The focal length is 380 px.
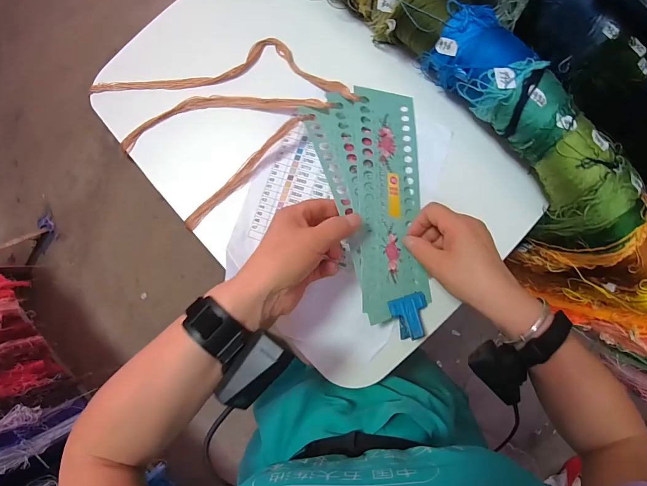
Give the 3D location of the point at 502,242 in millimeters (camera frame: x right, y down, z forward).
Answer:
(220, -3, 433)

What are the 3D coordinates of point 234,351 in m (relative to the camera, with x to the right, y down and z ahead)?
(-0.071, 0.087, 0.292)

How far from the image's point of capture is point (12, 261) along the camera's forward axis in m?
1.483

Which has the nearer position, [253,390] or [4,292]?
[253,390]

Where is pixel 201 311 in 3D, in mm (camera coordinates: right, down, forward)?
(-99, 55, 295)

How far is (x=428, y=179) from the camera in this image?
43.5cm

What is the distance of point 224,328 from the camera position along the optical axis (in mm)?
292

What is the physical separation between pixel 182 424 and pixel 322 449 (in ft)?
0.457

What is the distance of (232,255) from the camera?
0.429 m

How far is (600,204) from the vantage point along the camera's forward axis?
32.8 centimetres

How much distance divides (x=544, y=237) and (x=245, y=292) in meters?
0.385

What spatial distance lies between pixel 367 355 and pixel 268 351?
6.68 inches

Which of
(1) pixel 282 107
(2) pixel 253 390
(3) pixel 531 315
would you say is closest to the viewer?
(2) pixel 253 390

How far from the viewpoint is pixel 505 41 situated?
33.7 centimetres

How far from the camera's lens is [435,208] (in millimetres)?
384

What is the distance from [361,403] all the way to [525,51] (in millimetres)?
437

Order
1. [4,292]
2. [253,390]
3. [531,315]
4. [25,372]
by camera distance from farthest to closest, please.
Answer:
[4,292] > [25,372] > [531,315] > [253,390]

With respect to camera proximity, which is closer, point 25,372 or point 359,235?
point 359,235

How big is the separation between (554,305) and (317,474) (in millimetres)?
504

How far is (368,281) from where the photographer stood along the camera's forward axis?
0.393m

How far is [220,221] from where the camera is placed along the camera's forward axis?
0.437 meters

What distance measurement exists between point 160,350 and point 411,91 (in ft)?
1.322
